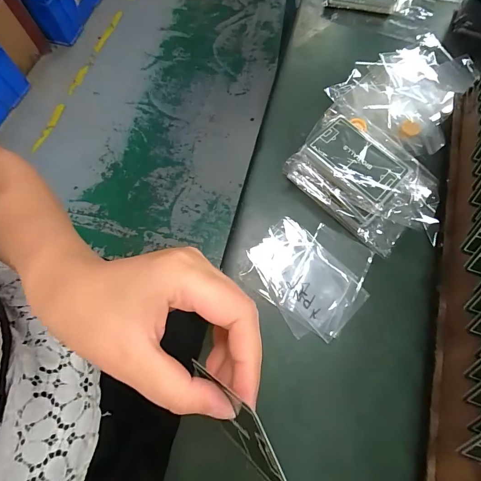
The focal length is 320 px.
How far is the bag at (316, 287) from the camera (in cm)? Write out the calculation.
Edge pixels: (270, 228), (357, 311)
True size ≈ 11.1 cm
Size in the image = sqrt((357 - 270)^2 + (311 - 228)^2) = 120 px
Depth = focal length * true size / size in the image = 320 * 11.1 / 120 = 29.6 cm
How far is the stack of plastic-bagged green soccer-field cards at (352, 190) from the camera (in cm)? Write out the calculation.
Edge pixels: (309, 134), (432, 238)
True size ≈ 15.6 cm
Size in the image = sqrt((432 - 309)^2 + (238 - 134)^2) = 161 px
Depth = focal length * true size / size in the image = 320 * 15.6 / 161 = 31.0 cm
